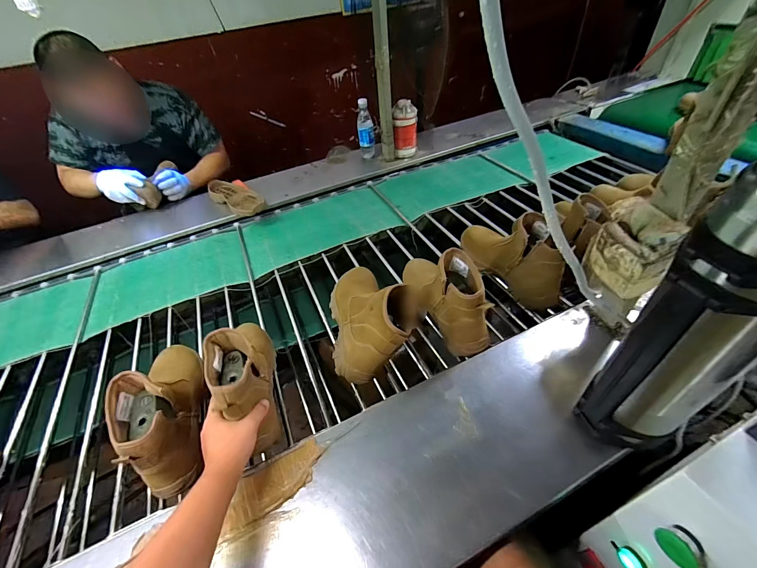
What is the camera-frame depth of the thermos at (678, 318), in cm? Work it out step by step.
Edges: (756, 161), (587, 421)
True size parallel to the image plane ~ 35.1 cm
Size in pixels = sqrt((756 - 587)**2 + (421 - 161)**2) = 310 px
Focal length ~ 330 px
Depth = focal length * true size / size in pixels = 330 * 35.1 / 310 = 37.4 cm
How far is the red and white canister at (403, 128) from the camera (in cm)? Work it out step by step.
Edges: (404, 98), (404, 158)
True size parallel to the image plane ~ 22.5 cm
Size in pixels = 158 - 98 = 60 px
Depth = focal length * true size / size in pixels = 330 * 22.5 / 60 = 123.8 cm
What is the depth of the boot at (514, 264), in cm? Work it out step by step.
Edges: (515, 220), (555, 306)
True size parallel to the image plane ~ 21.6 cm
Size in pixels = sqrt((555 - 515)**2 + (306 - 220)**2) = 95 px
Depth = focal length * true size / size in pixels = 330 * 21.6 / 95 = 75.0 cm
